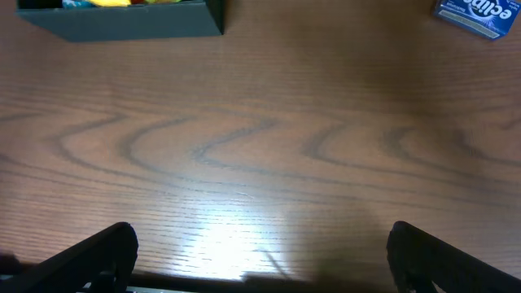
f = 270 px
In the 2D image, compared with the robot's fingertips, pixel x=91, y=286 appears lower.
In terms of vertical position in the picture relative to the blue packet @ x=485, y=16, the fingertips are further down.
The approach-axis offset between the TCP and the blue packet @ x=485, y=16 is 24.6 centimetres.
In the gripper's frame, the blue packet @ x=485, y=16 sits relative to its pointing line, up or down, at 8.0 centimetres up.
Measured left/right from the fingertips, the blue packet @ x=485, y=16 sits 24.4 centimetres to the right.
